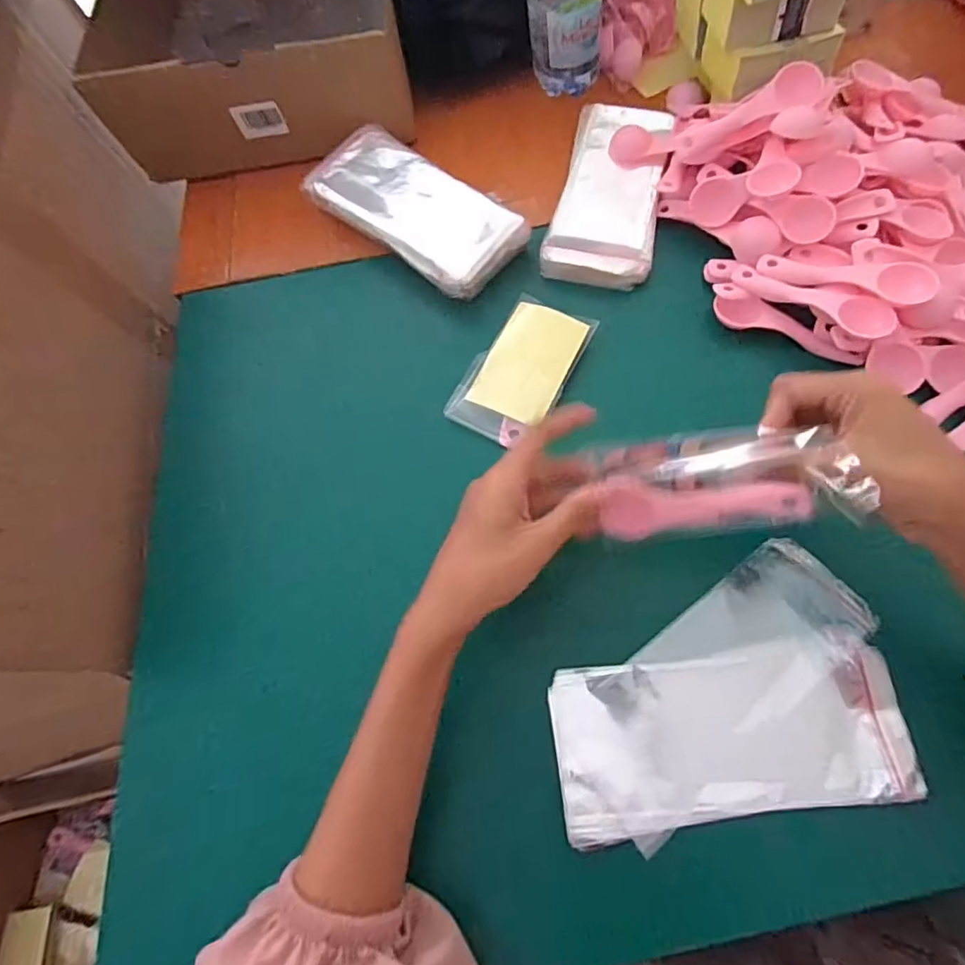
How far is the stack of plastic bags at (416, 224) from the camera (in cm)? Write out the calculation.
Edges: (332, 152), (501, 269)
Actual size: about 17.5 cm
Size in the image = sqrt((501 - 332)^2 + (269 - 152)^2) = 206 px
Focal length: about 560 px
Distance = focal length * actual size / size in the image = 560 * 17.5 / 206 = 47.6 cm
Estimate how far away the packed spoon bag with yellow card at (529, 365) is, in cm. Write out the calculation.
Edges: (561, 311), (479, 435)
Actual size: about 11.2 cm
Size in the image = sqrt((561 - 479)^2 + (435 - 311)^2) = 149 px
Distance = focal length * actual size / size in the image = 560 * 11.2 / 149 = 42.1 cm
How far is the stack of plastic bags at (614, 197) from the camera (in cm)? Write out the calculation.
Edges: (619, 106), (592, 285)
Actual size: about 15.8 cm
Size in the image = sqrt((619 - 592)^2 + (285 - 106)^2) = 181 px
Distance = focal length * actual size / size in the image = 560 * 15.8 / 181 = 48.9 cm
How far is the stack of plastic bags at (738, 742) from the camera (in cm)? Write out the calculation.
Edges: (557, 764), (902, 713)
Actual size: about 18.9 cm
Size in the image = sqrt((902 - 557)^2 + (764 - 713)^2) = 349 px
Distance = focal length * actual size / size in the image = 560 * 18.9 / 349 = 30.3 cm
